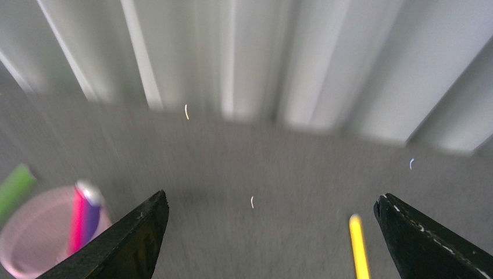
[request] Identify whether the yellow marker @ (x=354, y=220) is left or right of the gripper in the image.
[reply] right
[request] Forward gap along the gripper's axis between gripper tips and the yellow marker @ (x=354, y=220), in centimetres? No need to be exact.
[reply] around 22 cm
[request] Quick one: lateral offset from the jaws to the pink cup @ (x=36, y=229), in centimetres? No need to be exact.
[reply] 23 cm left
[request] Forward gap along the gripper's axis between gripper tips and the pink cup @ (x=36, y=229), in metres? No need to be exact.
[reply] around 0.11 m
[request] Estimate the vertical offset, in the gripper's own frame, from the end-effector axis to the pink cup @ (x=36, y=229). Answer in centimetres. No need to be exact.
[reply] 14 cm down
